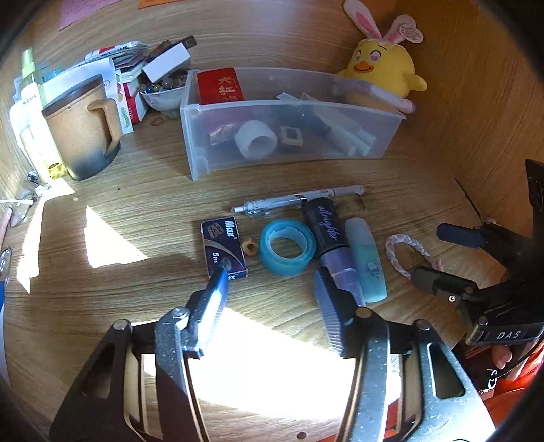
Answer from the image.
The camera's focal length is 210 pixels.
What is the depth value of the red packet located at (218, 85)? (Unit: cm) 22.8
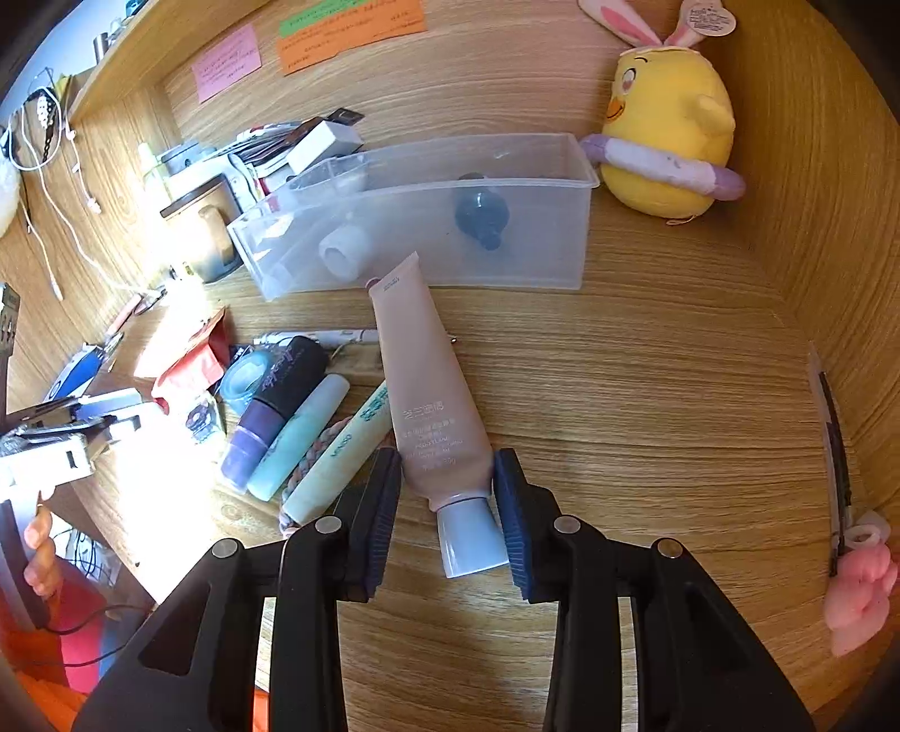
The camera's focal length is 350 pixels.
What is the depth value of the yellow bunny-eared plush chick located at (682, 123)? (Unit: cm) 16.2
